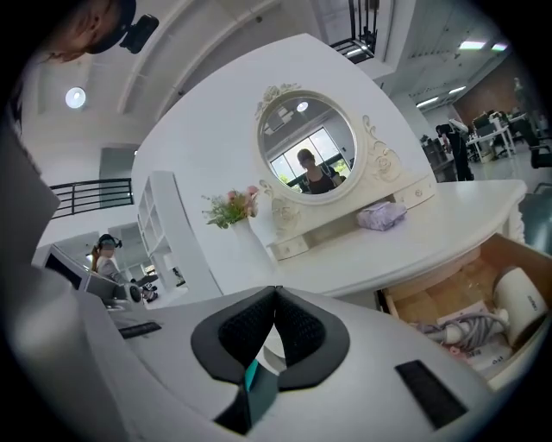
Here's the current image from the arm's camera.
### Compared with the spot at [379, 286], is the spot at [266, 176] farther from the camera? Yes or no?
Yes.

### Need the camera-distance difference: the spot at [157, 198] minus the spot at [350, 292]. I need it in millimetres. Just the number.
699

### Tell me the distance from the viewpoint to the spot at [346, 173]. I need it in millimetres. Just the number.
515

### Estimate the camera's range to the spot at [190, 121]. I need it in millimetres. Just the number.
859

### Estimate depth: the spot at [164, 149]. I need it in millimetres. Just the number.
1115

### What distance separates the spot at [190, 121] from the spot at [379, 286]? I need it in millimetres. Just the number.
1535

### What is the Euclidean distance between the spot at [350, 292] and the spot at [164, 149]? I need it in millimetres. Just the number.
1953

